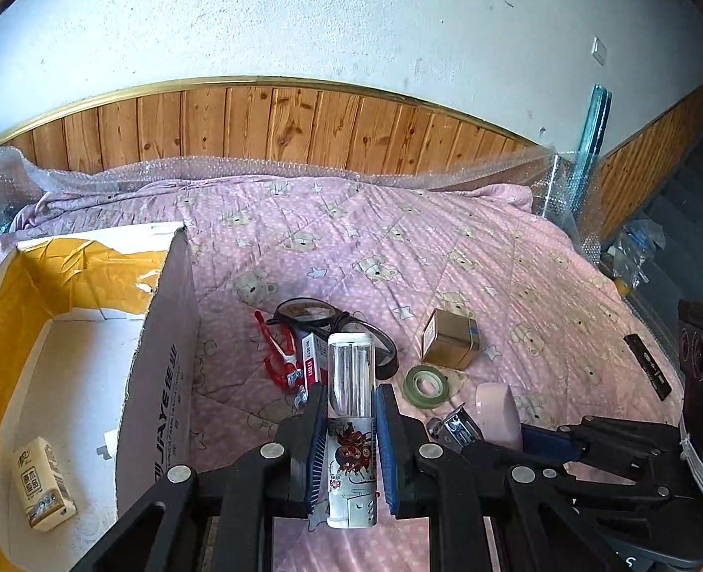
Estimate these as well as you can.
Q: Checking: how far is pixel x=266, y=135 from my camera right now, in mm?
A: 568 mm
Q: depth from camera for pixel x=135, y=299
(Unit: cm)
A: 27.1 cm
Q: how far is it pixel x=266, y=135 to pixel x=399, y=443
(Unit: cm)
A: 63.7 cm
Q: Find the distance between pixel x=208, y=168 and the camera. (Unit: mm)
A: 555 mm
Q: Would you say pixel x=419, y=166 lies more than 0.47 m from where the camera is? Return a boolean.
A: True
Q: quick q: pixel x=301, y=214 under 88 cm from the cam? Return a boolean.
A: True
